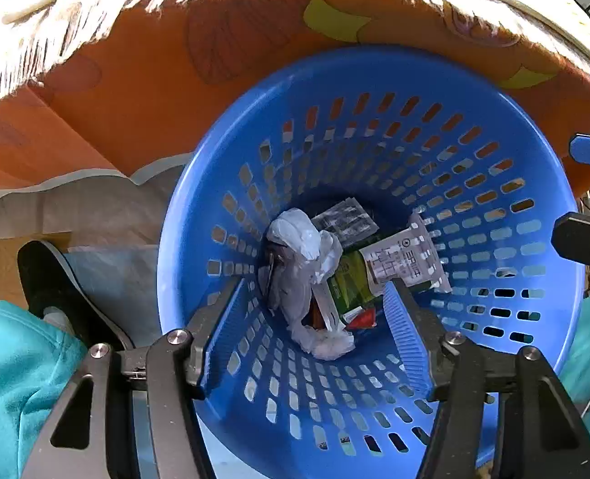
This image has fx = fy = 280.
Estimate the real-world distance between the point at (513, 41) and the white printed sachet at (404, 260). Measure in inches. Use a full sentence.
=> The segment joining the point at (513, 41) and the white printed sachet at (404, 260) has a length of 9.4 in.
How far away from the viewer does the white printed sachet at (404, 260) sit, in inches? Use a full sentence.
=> The estimated depth of the white printed sachet at (404, 260) from the camera is 11.1 in.
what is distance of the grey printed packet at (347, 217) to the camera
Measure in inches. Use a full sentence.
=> Measured from the camera, the grey printed packet at (347, 217) is 12.9 in away.
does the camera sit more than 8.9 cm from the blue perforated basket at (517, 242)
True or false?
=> True
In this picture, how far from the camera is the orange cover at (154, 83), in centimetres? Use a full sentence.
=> From where the picture was taken, the orange cover at (154, 83) is about 10.7 cm away.
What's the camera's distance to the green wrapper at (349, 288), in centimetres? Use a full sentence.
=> The green wrapper at (349, 288) lies at roughly 29.8 cm from the camera.
